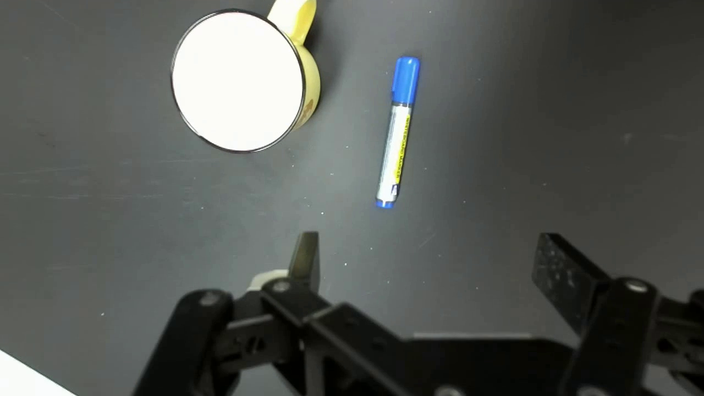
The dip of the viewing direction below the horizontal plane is 73 deg.
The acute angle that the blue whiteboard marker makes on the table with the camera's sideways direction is 83 deg.
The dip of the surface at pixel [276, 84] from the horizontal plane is 1 deg.
